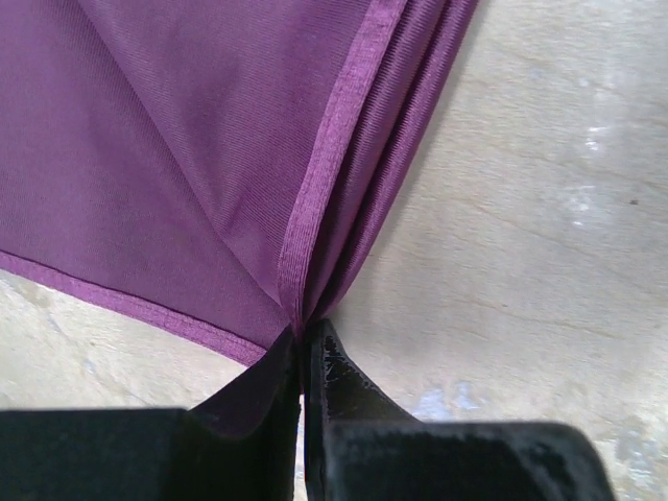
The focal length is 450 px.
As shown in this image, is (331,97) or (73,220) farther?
(73,220)

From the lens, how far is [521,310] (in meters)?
0.142

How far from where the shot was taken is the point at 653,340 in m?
0.140

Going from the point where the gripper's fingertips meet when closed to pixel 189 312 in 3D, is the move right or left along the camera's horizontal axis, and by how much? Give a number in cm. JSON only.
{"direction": "left", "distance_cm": 4.3}

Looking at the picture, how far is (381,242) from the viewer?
138mm

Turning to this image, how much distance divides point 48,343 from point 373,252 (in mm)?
138

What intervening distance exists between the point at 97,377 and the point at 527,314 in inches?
6.59

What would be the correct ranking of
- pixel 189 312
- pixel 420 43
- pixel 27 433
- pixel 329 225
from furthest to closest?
pixel 189 312
pixel 329 225
pixel 420 43
pixel 27 433

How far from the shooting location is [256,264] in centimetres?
14.2

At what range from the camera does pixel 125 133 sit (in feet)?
0.438

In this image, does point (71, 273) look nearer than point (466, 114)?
No

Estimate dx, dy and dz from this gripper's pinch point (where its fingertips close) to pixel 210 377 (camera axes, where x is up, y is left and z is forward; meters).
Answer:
(-0.023, 0.041, 0.026)

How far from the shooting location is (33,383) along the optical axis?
7.50 inches

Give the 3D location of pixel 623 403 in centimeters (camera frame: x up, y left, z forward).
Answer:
(-5.3, -10.0, 15.2)

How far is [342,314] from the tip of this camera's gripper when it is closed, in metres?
0.012

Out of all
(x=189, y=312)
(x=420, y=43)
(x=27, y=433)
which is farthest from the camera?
(x=189, y=312)

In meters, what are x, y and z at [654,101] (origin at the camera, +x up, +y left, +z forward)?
(0.037, -0.080, 0.111)

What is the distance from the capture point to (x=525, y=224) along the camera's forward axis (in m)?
0.130

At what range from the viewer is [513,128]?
11.8 cm

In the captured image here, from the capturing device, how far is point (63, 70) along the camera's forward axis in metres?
0.128

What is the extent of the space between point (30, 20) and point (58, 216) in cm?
5.9

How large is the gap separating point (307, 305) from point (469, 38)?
8.6 cm

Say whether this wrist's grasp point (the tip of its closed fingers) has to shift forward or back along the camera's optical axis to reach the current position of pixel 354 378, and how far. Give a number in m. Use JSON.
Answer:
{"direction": "back", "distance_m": 0.051}

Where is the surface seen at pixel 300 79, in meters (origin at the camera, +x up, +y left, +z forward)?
(0.045, 0.009, 0.119)

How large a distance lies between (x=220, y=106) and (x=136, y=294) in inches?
2.93

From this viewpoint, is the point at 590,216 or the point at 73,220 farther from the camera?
the point at 73,220

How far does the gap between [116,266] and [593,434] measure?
18.0 cm
